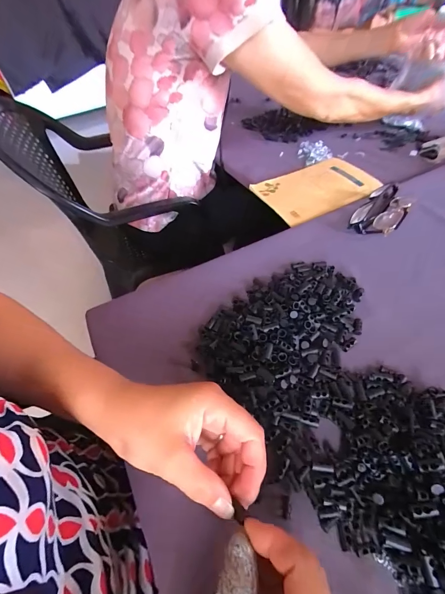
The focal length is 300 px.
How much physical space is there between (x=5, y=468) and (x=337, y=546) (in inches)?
9.40

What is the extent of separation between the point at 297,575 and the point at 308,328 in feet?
0.685

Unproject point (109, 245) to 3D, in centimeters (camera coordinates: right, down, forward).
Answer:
(-27.6, -12.6, 73.2)

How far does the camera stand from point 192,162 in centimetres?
65.4

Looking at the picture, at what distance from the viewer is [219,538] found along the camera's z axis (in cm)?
23.7

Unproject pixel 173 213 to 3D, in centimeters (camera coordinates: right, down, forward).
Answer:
(-11.2, -18.9, 67.8)

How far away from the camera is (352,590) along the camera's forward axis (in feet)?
0.709

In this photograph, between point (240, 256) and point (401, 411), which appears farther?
point (240, 256)

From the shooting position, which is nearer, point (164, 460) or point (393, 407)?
point (164, 460)

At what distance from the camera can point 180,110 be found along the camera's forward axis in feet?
1.843

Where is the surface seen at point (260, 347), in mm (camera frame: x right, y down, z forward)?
(41, 54, 320)

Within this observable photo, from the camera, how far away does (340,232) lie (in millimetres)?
469

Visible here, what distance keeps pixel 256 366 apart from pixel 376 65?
129.0cm

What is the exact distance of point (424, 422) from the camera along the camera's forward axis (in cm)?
27.0

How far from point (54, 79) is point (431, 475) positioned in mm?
2842

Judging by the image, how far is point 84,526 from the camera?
222mm

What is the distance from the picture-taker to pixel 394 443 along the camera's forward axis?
262mm

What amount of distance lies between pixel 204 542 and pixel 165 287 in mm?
272

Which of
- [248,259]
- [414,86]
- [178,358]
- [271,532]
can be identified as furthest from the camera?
[414,86]

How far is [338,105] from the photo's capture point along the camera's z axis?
1.840ft

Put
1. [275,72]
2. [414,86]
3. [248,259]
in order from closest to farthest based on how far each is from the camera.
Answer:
1. [248,259]
2. [275,72]
3. [414,86]

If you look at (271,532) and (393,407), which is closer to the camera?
(271,532)

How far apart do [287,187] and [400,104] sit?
0.315 metres
